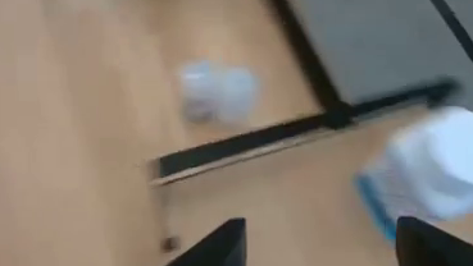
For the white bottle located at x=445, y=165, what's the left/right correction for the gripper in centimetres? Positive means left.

-6.1

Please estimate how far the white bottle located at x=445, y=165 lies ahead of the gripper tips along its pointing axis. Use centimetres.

7.5

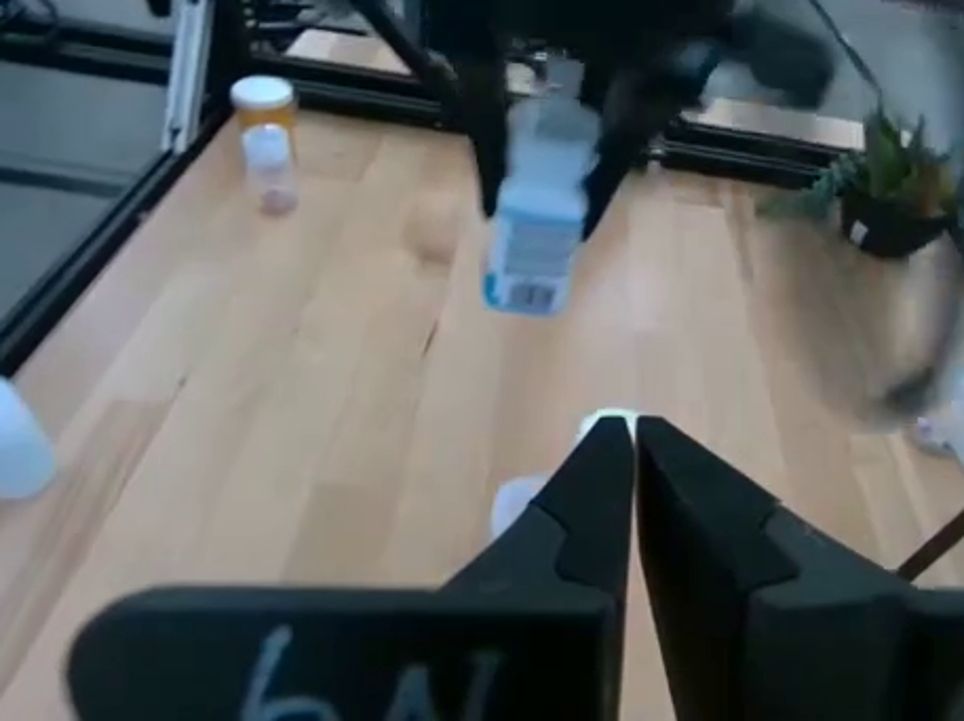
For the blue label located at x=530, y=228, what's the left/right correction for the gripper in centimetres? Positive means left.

2.3

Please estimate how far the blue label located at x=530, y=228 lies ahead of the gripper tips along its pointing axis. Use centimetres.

17.5

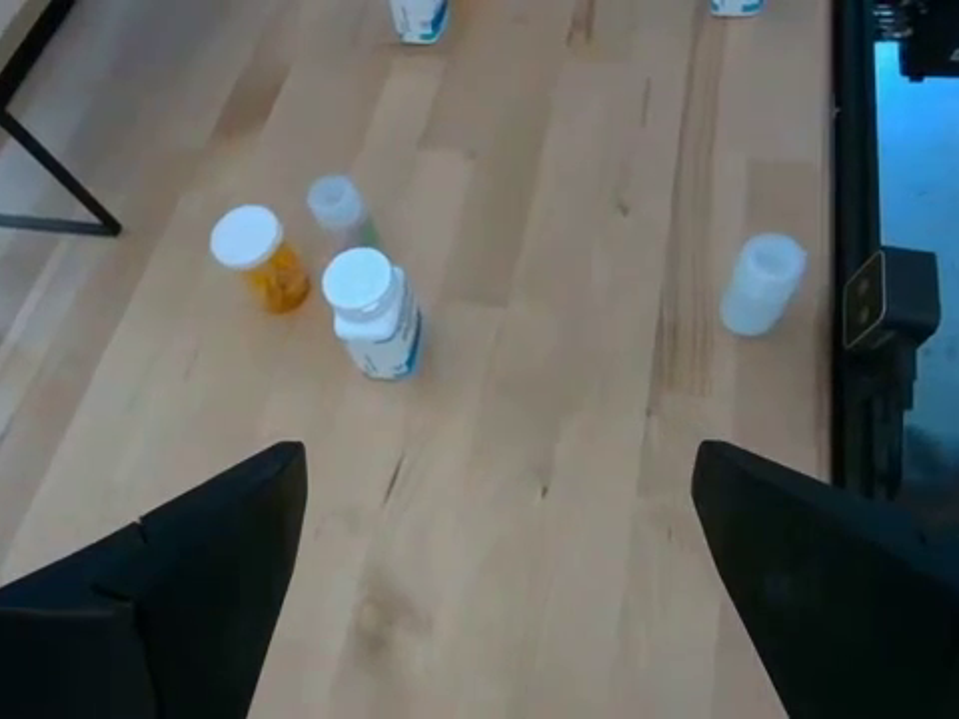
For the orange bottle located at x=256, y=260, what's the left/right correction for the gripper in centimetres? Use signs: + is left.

12.3

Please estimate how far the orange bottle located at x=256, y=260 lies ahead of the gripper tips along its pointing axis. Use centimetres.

30.0

